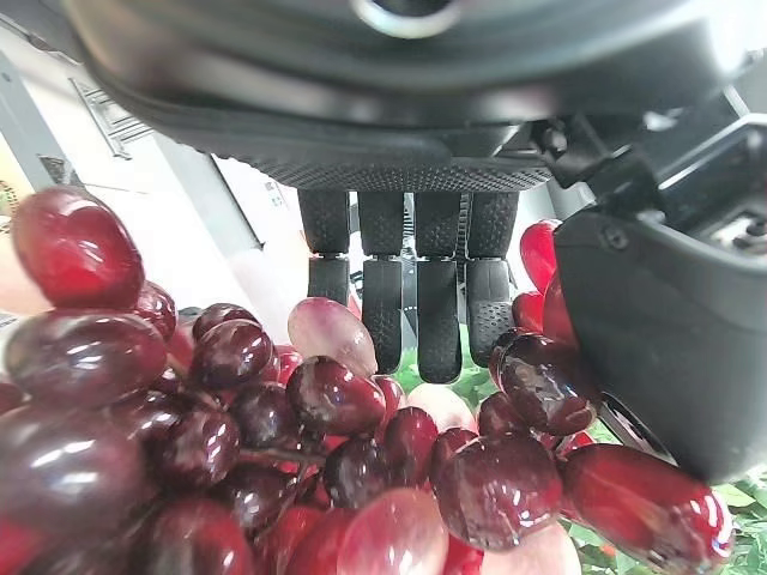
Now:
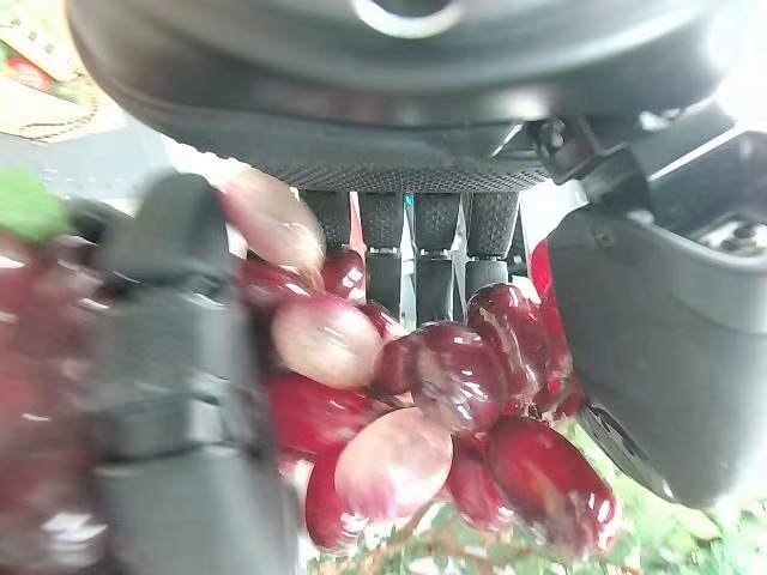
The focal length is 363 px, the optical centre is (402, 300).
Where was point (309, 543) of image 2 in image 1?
out of view
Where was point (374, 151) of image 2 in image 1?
on the gripper
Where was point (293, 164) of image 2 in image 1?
on the gripper
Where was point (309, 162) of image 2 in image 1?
on the gripper
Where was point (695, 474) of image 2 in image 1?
on the gripper
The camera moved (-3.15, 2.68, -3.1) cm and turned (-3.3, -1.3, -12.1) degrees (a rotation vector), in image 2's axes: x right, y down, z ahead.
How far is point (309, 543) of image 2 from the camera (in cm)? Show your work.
In image 1: out of view, so can't triangulate
Depth ≈ 7.9 cm
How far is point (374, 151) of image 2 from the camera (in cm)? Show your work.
In image 1: it moves with the camera, so can't triangulate
Depth ≈ 6.1 cm
